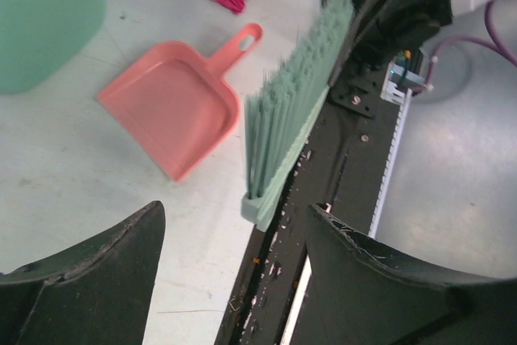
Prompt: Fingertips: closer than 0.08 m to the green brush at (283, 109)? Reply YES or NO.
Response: YES

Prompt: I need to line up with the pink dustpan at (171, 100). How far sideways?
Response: Left 0.078 m

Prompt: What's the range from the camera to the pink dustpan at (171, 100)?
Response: Approx. 0.388 m

